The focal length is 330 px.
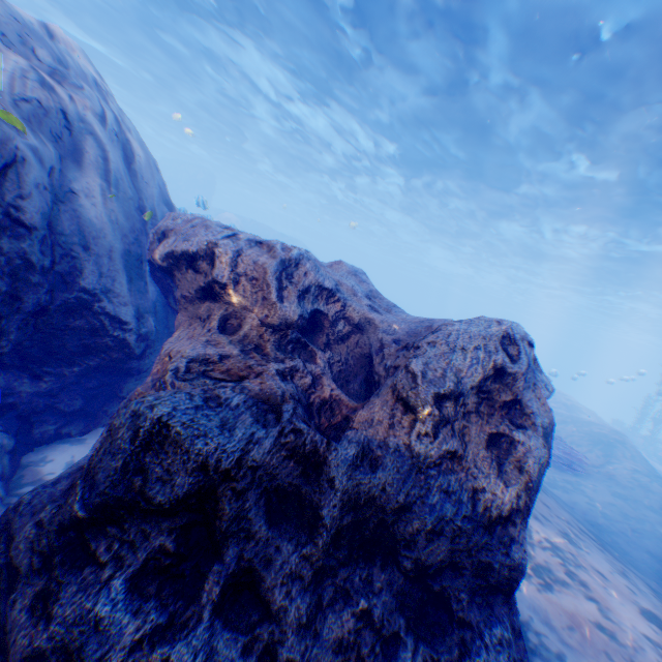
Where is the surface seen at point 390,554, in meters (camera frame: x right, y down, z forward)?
(0.47, 1.75, 2.59)

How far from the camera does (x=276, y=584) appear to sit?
7.34ft

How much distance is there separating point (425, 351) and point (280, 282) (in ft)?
5.74

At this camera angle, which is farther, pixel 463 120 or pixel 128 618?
pixel 463 120

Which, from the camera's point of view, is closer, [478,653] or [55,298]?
[478,653]

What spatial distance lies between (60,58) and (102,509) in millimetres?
6916

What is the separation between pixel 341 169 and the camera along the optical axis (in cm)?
2877

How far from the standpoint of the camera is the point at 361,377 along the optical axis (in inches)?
157

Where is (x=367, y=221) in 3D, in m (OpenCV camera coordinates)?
(5.01, -14.90, 45.19)

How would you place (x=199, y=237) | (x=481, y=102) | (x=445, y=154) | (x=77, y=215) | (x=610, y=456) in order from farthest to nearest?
(x=445, y=154), (x=481, y=102), (x=610, y=456), (x=77, y=215), (x=199, y=237)

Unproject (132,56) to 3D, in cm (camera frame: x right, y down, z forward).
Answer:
(-1370, -1899, 2289)

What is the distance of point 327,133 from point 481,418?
24.6 m

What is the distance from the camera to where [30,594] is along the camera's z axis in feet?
6.86

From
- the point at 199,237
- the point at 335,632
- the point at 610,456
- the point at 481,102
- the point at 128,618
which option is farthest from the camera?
the point at 481,102

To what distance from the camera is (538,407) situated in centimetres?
329

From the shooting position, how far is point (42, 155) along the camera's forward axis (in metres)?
3.81

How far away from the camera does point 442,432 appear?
110 inches

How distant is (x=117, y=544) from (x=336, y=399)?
2.10 meters

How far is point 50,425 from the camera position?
4.64 metres

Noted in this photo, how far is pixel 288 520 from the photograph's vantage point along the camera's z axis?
2.45 m

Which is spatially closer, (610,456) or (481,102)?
(610,456)

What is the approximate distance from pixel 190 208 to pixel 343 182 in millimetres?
21014

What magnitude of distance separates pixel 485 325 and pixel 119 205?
535 cm
